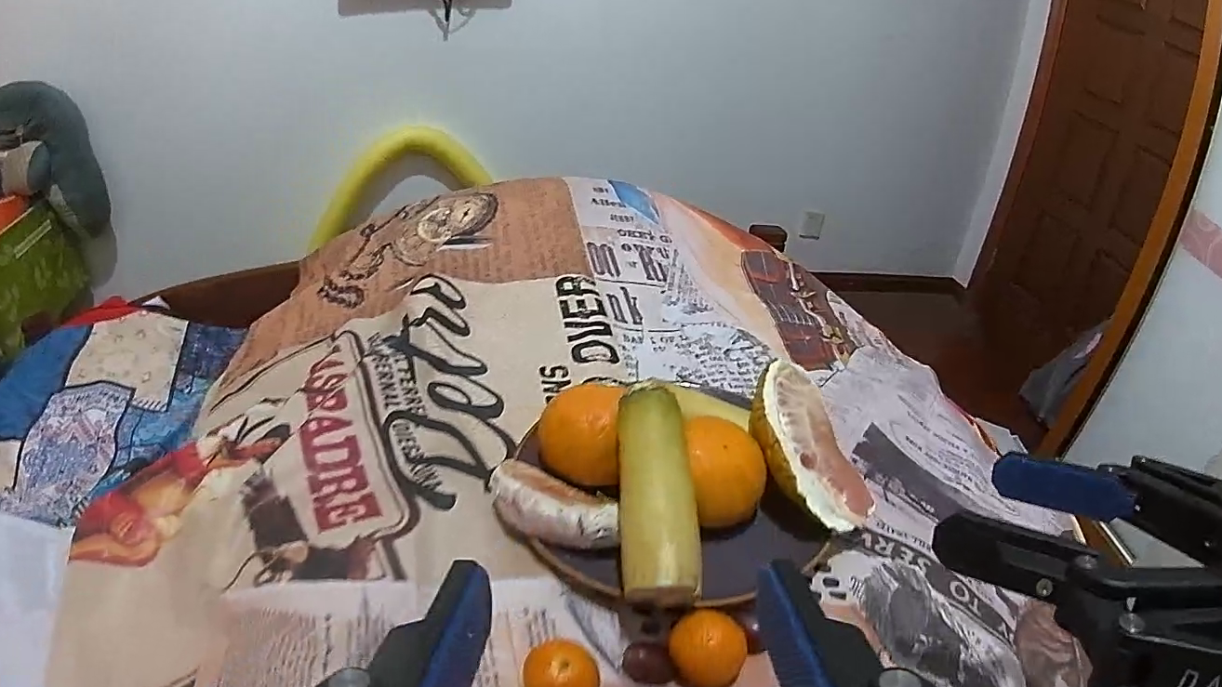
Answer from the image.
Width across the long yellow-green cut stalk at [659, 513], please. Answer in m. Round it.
0.03 meters
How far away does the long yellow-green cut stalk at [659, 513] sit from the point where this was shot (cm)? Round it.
25 centimeters
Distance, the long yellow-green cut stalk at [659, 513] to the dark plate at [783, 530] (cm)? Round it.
10 centimeters
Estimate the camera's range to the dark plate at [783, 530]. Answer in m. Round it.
0.32 meters
